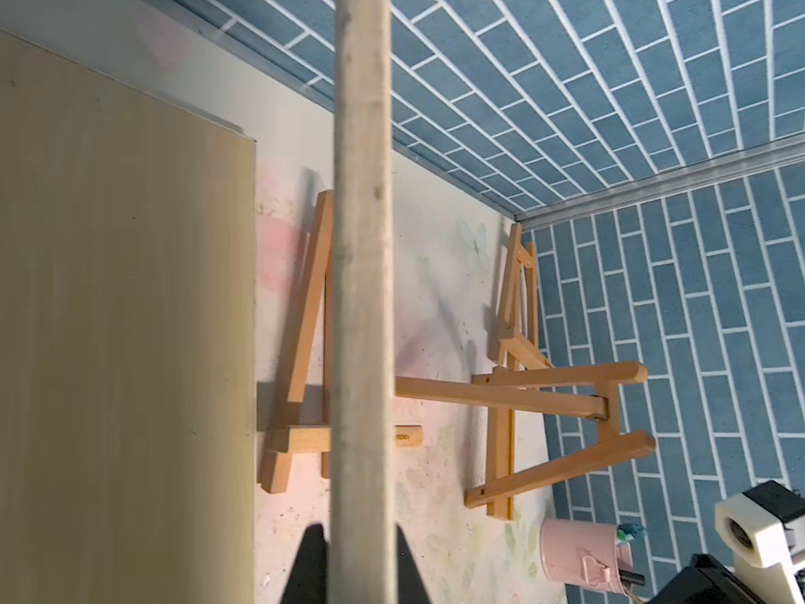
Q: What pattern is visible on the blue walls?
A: The blue walls bear a brick pattern with pale lines between the bricks.
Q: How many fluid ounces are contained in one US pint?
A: One US pint contains 16 US fluid ounces.
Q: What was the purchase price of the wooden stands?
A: The price of the wooden stands cannot be determined from the photograph.
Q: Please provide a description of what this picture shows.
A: The picture shows small wooden easel-like stands on a pale, paint-stained surface beside blue brick-patterned walls, with a pale wooden bar across the foreground, a tan panel on the left and a pink container at the lower right.
Q: Give me the longest visible dimension of the pink cup @ [582, 550]. In inches, please. Answer in a sentence.
A: I'd guess 6.1 inches.
